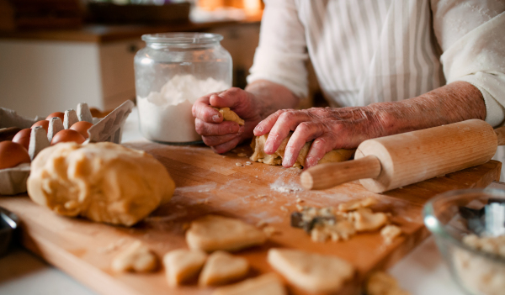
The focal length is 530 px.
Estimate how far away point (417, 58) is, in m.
0.97
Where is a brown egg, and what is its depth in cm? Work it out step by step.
Position in the image: (67, 137)
Edge pixels: (50, 140), (82, 136)
Apparent size = sqrt((82 - 50)^2 + (140 - 136)^2) = 32 px
Physical size ≈ 4.4 cm
Depth = focal length * physical size / apparent size = 530 * 4.4 / 32 = 72.9 cm
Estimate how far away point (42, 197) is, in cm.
59.5
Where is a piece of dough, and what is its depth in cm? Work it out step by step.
Position in the image: (99, 182)
Edge pixels: (30, 176), (173, 189)
Apparent size = sqrt((173 - 30)^2 + (189 - 176)^2) = 144 px
Physical size ≈ 16.0 cm
Depth = focal length * physical size / apparent size = 530 * 16.0 / 144 = 58.9 cm
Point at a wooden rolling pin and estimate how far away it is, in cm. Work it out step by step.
Position in the image: (410, 156)
Edge pixels: (302, 181), (504, 134)
Apparent size = sqrt((504 - 302)^2 + (181 - 134)^2) = 207 px
Physical size ≈ 26.9 cm
Depth = focal length * physical size / apparent size = 530 * 26.9 / 207 = 68.9 cm
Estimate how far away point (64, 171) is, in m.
0.58
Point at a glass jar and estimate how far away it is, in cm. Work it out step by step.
Position in the image: (178, 81)
Edge pixels: (150, 139), (201, 33)
Apparent size = sqrt((201 - 150)^2 + (139 - 33)^2) = 118 px
Physical size ≈ 20.2 cm
Depth = focal length * physical size / apparent size = 530 * 20.2 / 118 = 90.7 cm
